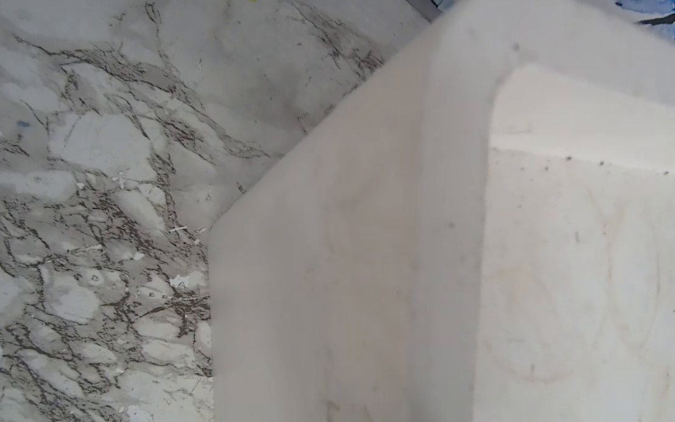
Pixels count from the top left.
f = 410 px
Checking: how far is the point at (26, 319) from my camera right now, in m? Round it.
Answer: The point at (26, 319) sits about 0.27 m away.
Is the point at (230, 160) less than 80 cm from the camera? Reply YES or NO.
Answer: YES
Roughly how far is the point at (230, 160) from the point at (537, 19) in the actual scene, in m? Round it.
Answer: The distance is about 0.28 m.
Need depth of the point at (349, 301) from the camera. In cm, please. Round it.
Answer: The point at (349, 301) sits about 9 cm away.
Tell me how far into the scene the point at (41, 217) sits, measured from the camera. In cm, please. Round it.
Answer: I'd estimate 28 cm.
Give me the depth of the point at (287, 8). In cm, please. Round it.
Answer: Approximately 36 cm.
